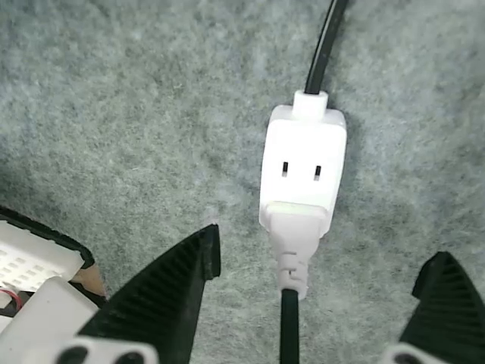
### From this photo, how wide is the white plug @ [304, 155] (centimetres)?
Something like 2.9 centimetres.

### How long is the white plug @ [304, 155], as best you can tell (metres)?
Around 0.067 metres, longest side.

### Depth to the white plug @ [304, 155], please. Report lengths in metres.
It's about 0.123 metres away.

